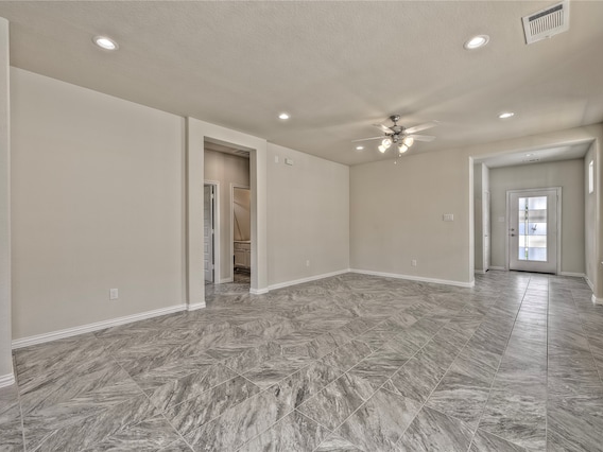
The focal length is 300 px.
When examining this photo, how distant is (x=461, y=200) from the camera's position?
575 cm

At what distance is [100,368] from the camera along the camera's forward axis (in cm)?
253

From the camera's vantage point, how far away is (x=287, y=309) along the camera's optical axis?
429 cm

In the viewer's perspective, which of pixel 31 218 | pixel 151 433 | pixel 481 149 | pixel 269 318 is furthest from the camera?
pixel 481 149

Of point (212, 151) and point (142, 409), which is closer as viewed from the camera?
point (142, 409)

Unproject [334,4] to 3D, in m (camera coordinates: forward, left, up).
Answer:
(2.07, -0.23, 1.55)

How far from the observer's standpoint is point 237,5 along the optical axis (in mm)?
2085

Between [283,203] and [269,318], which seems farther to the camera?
[283,203]

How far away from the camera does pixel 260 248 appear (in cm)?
525

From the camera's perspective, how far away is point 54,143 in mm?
3126

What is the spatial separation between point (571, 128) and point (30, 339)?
7663 mm

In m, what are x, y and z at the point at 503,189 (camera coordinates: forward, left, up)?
(7.80, -5.33, 0.96)

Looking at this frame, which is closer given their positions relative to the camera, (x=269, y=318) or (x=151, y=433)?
(x=151, y=433)

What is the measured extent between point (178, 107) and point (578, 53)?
4.25 metres

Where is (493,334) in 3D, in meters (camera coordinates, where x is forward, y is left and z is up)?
(3.26, -2.11, -1.20)

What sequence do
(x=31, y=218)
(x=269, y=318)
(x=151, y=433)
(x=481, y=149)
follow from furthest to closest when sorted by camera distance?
(x=481, y=149) > (x=269, y=318) > (x=31, y=218) > (x=151, y=433)

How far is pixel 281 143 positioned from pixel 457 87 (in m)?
3.12

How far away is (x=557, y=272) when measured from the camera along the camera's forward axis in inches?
277

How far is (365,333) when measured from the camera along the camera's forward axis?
332 cm

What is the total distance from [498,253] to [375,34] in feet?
24.6

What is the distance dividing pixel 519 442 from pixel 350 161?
6.04 meters

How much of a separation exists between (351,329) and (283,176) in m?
3.36

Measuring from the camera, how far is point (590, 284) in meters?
5.62
